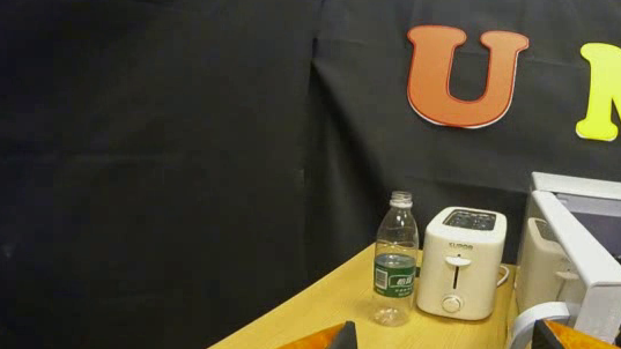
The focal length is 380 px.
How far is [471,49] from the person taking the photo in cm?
80.6

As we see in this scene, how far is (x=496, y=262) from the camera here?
45.4 cm

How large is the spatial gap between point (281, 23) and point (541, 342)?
2.902 feet

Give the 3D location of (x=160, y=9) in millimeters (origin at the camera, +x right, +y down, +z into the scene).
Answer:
(-352, -364, 662)

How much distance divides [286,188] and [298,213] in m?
0.083

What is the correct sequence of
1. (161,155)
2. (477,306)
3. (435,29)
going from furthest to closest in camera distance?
(435,29)
(161,155)
(477,306)

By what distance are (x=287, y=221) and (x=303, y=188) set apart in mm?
102

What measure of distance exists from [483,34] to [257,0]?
0.569 m

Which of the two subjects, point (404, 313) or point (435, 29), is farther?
point (435, 29)

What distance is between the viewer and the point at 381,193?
90.9 cm

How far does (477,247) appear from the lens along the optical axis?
45.4 cm

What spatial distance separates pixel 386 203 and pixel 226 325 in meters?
0.551

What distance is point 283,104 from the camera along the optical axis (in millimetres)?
882

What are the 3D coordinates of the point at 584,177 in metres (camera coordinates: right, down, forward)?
(0.641, 0.012, 0.698)

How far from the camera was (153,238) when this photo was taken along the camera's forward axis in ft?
2.427

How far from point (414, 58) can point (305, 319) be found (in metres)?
0.724

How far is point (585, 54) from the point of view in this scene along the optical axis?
67.3 centimetres

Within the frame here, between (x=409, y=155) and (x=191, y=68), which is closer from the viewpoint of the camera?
(x=191, y=68)

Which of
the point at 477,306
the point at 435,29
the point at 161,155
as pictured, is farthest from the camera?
the point at 435,29

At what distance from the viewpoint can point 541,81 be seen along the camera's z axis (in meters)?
0.734

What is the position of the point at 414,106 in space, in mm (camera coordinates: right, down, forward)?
(251, -191, 872)

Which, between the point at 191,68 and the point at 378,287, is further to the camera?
the point at 191,68

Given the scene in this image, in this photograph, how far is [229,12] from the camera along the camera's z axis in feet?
2.470
